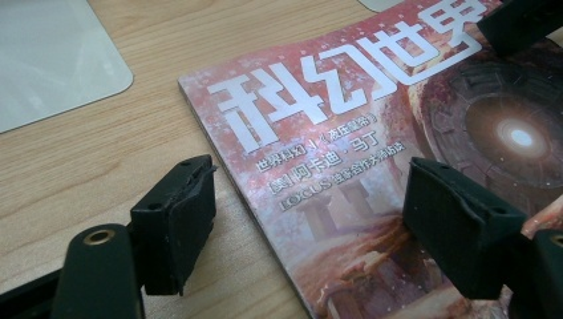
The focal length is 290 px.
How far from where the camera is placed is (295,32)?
0.170 m

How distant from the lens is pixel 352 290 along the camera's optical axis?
0.292 feet

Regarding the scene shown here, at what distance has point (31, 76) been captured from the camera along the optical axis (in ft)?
0.428

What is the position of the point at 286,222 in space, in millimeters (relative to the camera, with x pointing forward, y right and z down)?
(98, 1, 21)

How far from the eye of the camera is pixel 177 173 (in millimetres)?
79

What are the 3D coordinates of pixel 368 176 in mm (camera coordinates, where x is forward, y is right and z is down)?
(110, 33, 6)

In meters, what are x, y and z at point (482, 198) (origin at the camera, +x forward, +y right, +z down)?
(0.067, 0.047, 0.009)

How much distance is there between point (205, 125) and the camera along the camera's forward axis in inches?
4.69

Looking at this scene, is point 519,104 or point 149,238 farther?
point 519,104

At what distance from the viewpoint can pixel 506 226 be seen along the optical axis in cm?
6.0

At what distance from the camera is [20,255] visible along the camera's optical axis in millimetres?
90

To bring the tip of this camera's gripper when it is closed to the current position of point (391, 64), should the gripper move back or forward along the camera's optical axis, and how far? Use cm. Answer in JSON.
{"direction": "forward", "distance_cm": 3.4}

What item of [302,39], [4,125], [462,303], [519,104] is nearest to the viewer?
[462,303]

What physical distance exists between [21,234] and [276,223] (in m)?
0.083

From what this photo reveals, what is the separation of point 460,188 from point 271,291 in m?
0.062

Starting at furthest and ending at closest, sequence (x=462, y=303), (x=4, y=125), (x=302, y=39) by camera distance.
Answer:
(x=302, y=39), (x=4, y=125), (x=462, y=303)

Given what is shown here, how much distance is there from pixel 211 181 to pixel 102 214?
0.045m

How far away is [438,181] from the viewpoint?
0.247ft

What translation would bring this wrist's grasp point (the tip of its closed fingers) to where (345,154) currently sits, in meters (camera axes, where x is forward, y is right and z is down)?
(0.001, 0.016, -0.009)

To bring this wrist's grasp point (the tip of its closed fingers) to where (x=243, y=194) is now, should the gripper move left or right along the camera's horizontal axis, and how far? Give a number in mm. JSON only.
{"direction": "left", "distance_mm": 23}

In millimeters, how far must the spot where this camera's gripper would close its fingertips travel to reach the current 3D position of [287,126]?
23

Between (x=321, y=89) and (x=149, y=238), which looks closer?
(x=149, y=238)

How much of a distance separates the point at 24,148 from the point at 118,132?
0.111 feet

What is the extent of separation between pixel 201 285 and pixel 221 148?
1.95 inches

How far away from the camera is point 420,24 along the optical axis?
16.3cm

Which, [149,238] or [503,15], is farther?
[503,15]

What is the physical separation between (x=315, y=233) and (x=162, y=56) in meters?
0.118
